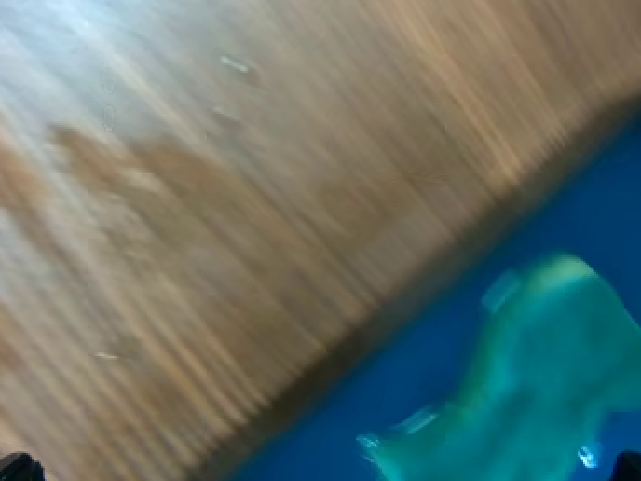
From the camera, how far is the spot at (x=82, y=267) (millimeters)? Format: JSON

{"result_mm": 211}

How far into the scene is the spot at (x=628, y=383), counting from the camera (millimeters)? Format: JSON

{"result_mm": 229}

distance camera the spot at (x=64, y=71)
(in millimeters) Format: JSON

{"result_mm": 202}

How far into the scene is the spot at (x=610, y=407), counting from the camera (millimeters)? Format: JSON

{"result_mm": 230}

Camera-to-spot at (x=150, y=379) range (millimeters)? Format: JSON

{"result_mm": 222}

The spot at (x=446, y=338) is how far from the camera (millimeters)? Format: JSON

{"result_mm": 242}

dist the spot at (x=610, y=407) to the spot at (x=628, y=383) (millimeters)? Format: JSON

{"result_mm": 12}

